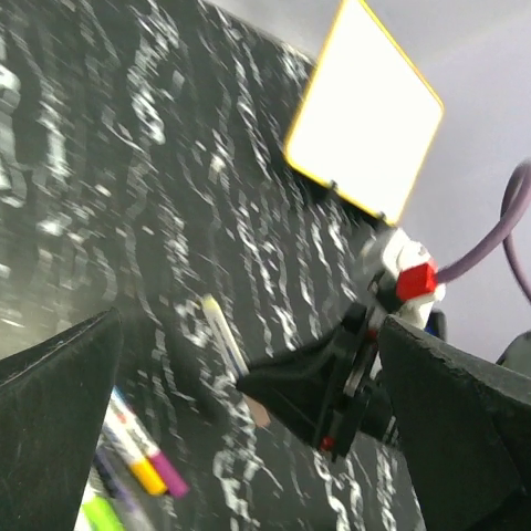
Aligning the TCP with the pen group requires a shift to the left.
